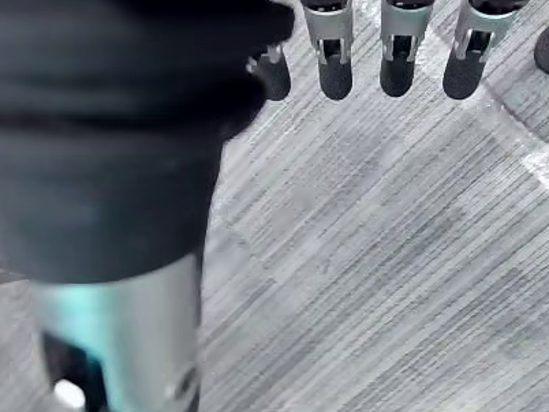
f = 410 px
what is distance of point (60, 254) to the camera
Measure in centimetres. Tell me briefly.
Along the camera's viewing axis, point (60, 254) is 6.5 centimetres out.
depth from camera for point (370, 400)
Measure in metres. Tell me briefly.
In camera coordinates, point (370, 400) has a depth of 0.597 metres.
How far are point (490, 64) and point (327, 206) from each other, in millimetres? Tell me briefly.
The distance from point (490, 64) to point (327, 206) is 290 millimetres.
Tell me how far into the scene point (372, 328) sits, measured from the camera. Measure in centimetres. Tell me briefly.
Along the camera's viewing axis, point (372, 328) is 58.7 centimetres out.
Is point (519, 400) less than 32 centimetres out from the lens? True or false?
false
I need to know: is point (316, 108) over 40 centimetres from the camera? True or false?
true
